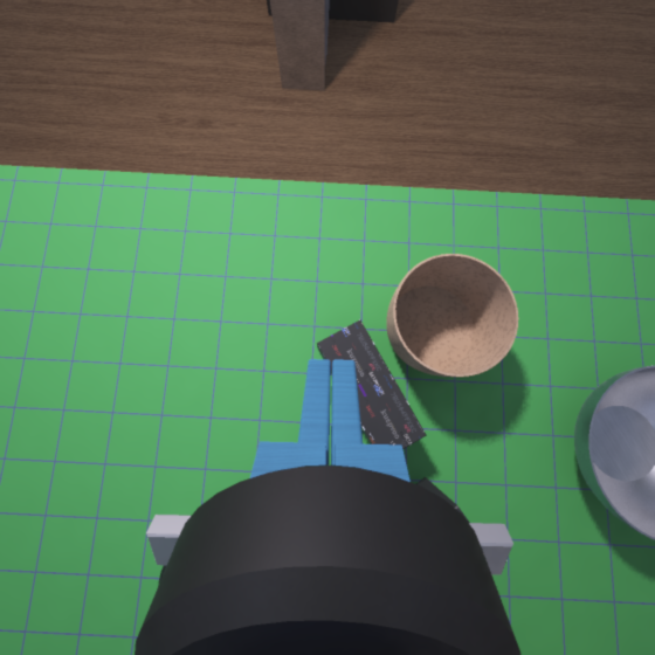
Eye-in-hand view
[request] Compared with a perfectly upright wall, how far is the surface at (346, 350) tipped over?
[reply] 90 deg
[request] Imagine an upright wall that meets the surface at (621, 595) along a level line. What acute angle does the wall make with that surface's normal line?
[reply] 0 deg
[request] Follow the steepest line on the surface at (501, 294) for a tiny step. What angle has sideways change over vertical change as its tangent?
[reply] 1 deg
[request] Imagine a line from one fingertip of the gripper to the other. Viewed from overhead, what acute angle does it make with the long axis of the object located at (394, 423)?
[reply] 60 deg
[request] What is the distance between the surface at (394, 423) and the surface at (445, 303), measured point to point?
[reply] 4.9 inches
